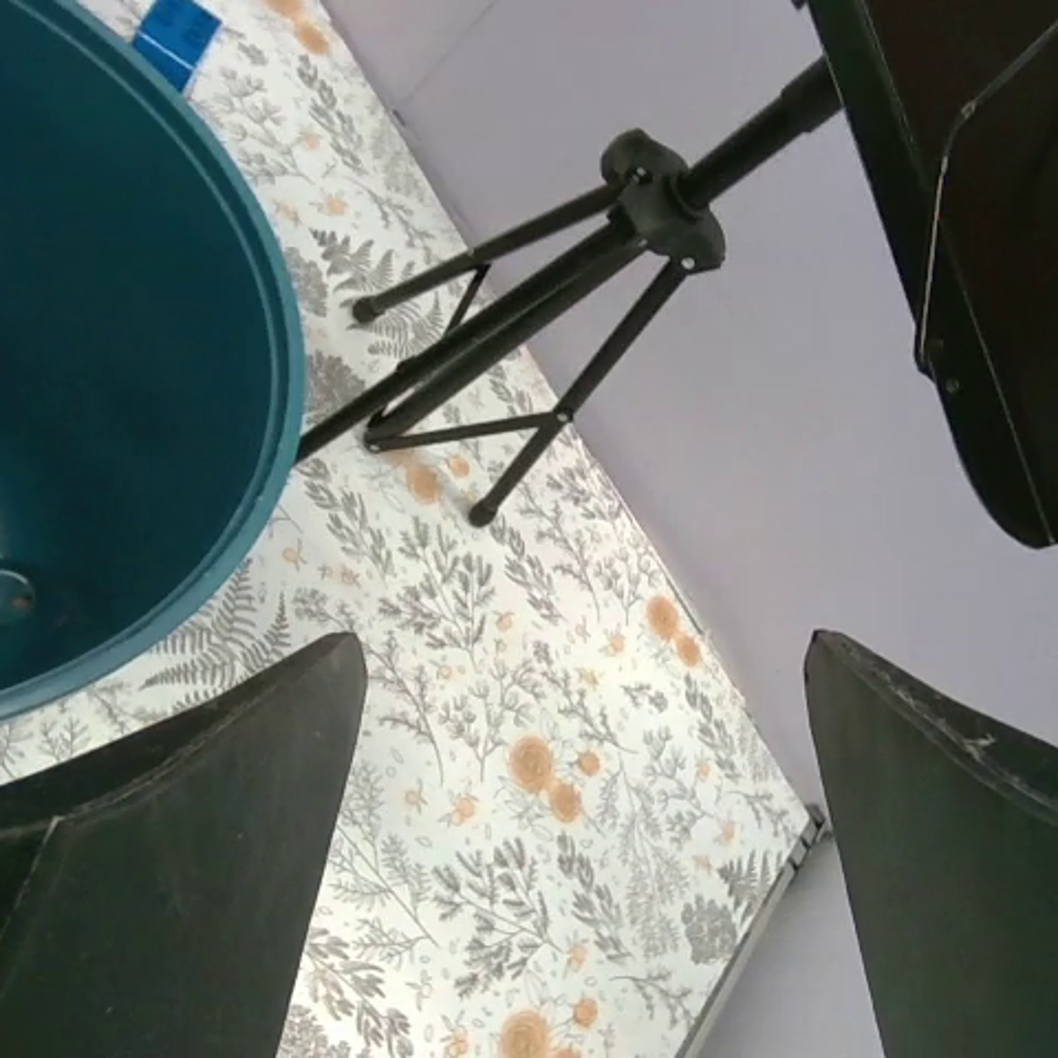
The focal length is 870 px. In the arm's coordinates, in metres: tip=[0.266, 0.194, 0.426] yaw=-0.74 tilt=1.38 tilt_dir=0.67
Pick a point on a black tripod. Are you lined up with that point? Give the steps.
Black tripod: pixel (657, 199)
Spot straight below the gripper: (59, 845)
Error right in the picture ≈ 0.118 m
Error up in the picture ≈ 0.266 m
Picture right, in the arm's axes = (cos(yaw), sin(yaw)) = (cos(-0.74), sin(-0.74)) = (0.738, -0.674)
Picture up, in the arm's axes = (-sin(yaw), cos(yaw)) = (0.674, 0.738)
Move = error right * picture right + error up * picture up = 0.118 * (0.738, -0.674) + 0.266 * (0.674, 0.738) = (0.266, 0.117) m
New position = tip + move = (0.266, 0.194) + (0.266, 0.117) = (0.532, 0.311) m
Length of the move = sqrt(0.266^2 + 0.117^2) = 0.291 m
Lined up (within 0.02 m)? 0.291 >= 0.02, so no
